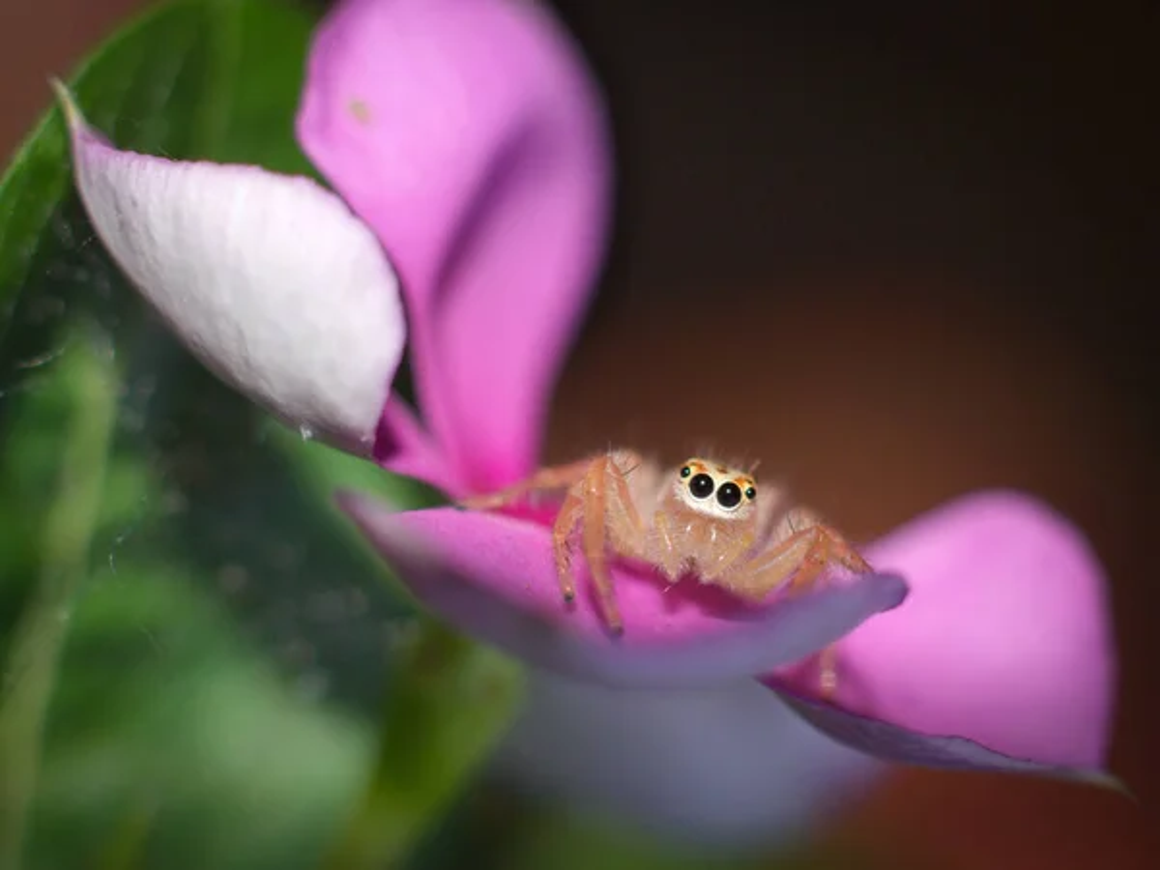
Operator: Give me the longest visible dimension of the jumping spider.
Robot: 1.5 cm
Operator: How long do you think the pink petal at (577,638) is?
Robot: 1.8 cm
